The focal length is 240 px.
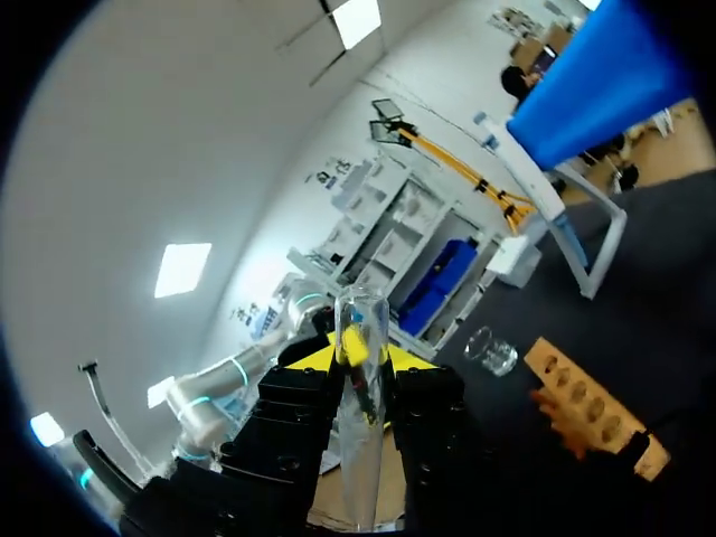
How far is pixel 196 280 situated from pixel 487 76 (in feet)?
13.87

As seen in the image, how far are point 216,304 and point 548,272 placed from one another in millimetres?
3527

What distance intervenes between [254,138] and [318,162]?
828mm

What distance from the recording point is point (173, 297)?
197.4 centimetres

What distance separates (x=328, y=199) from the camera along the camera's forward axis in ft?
8.01

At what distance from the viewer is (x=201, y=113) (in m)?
1.13

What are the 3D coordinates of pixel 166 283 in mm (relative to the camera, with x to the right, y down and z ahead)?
(-1896, 217, 1689)

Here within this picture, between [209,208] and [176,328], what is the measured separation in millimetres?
1684

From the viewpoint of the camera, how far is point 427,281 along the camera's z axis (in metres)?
2.18

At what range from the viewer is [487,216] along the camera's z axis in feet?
6.88

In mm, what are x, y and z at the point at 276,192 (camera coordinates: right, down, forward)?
(-1000, -795, 2555)

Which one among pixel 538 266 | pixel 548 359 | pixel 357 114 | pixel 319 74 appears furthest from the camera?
pixel 357 114

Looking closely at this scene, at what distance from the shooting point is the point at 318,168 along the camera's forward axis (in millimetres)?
2446

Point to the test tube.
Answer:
[360, 425]

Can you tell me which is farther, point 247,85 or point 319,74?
point 319,74

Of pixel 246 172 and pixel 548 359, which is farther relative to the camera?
pixel 246 172

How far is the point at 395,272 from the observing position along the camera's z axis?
76.04 inches

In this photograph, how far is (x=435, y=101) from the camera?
2.13 metres
